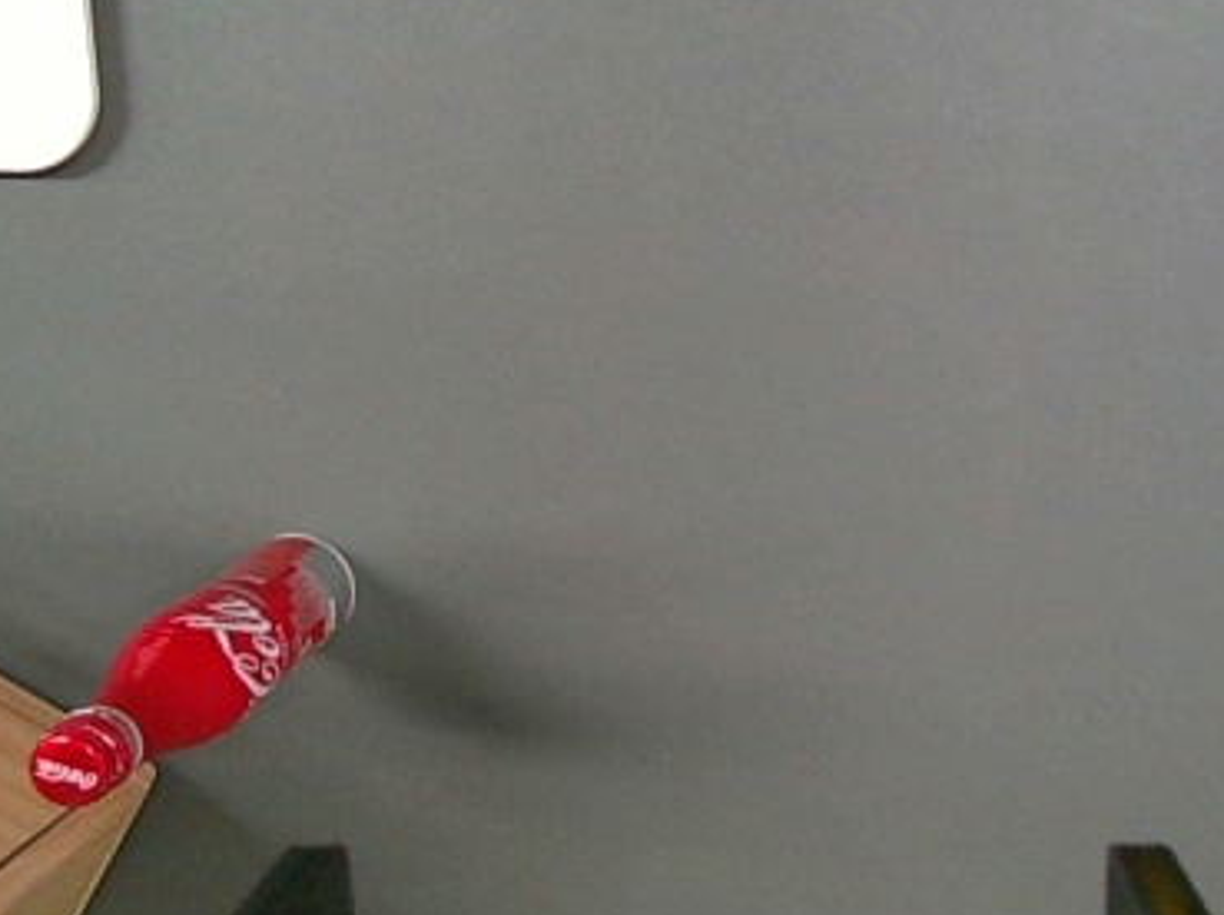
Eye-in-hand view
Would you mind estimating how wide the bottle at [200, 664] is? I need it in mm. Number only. 50
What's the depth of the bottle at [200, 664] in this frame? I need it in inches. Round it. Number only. 19
